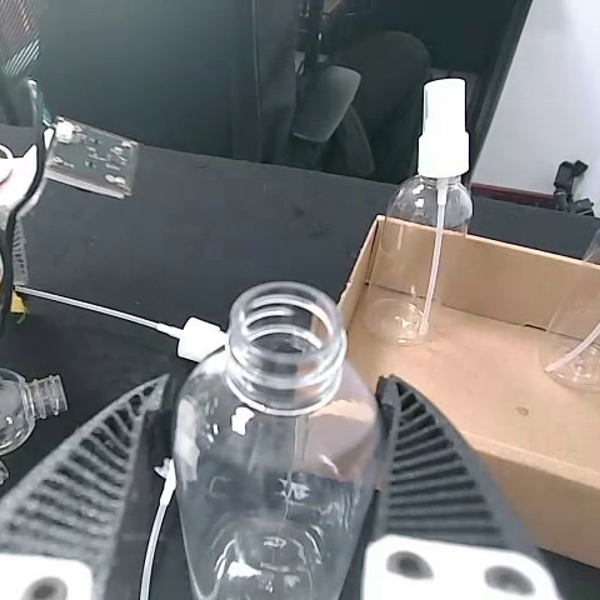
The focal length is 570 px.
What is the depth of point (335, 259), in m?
0.40
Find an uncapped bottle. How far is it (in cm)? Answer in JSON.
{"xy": [275, 461], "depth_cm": 10.4}
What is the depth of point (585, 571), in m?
0.25
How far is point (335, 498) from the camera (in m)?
0.11
